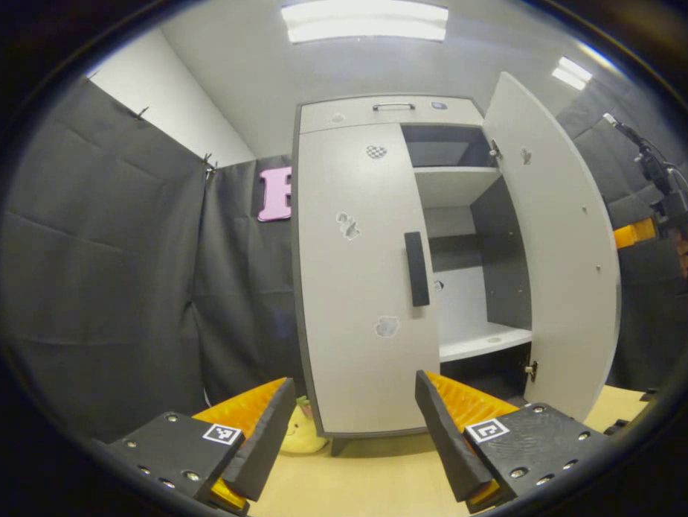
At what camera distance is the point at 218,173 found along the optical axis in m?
1.20

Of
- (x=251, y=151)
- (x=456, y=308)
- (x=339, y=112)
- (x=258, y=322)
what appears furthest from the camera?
(x=251, y=151)

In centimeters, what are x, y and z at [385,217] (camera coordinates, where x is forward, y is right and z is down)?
(45.3, 8.1, -9.2)

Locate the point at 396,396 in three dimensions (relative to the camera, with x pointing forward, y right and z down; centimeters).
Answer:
(38.4, 10.1, 30.6)

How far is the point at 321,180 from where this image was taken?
495 mm

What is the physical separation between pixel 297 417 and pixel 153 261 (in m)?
0.86

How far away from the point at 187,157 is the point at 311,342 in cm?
127.2

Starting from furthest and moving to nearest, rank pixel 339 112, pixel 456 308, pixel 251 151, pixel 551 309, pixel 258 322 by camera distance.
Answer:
1. pixel 251 151
2. pixel 258 322
3. pixel 456 308
4. pixel 339 112
5. pixel 551 309

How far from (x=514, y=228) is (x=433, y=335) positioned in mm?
369

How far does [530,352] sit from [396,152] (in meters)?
0.64

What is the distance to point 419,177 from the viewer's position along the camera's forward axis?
0.52 m

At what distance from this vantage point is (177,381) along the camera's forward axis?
69.5cm

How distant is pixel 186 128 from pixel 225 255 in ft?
4.45

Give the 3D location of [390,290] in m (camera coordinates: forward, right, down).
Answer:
(0.425, 0.086, 0.066)

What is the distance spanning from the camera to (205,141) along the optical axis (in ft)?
5.24

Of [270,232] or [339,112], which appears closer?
[339,112]

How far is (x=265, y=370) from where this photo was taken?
0.99 metres

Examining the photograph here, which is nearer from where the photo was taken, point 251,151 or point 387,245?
point 387,245

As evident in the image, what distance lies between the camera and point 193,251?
1029 millimetres

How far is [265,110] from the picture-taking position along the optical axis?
6.354 feet

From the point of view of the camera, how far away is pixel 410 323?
40.6cm

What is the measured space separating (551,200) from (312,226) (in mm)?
486

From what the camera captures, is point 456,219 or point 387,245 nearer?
point 387,245
